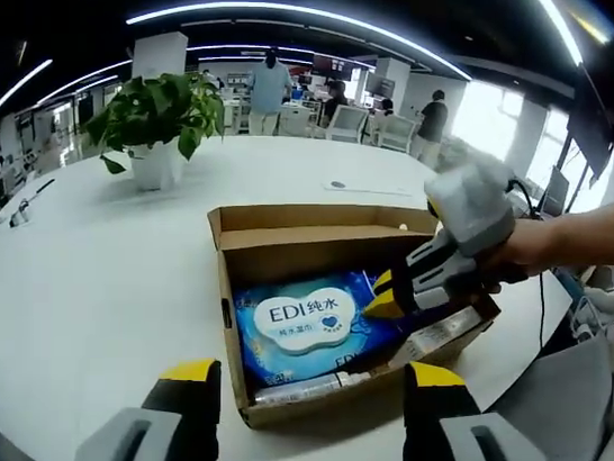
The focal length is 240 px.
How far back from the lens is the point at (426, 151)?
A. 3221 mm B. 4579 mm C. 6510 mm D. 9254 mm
A.
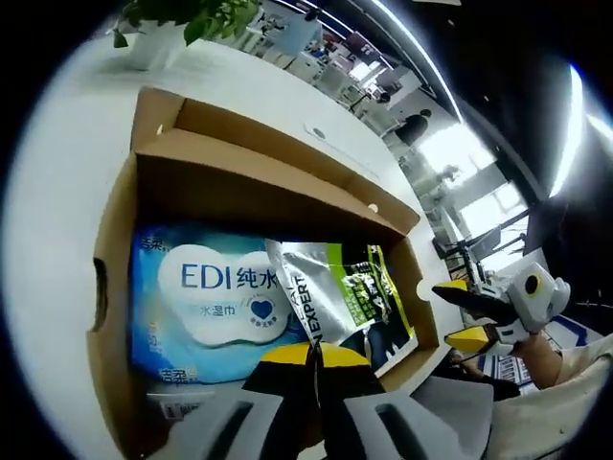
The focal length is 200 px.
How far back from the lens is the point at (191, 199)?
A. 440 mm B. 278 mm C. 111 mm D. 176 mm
C.
